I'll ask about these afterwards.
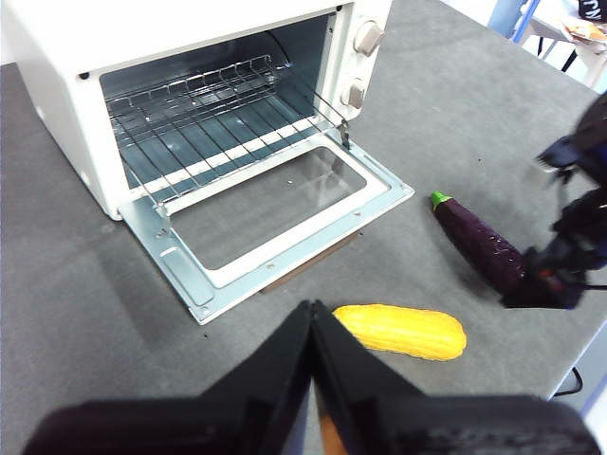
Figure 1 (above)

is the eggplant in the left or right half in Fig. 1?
Right
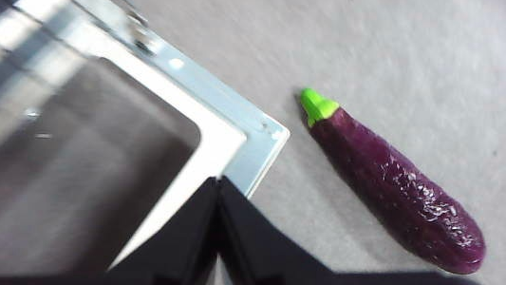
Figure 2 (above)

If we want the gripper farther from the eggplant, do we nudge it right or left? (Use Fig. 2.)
Left
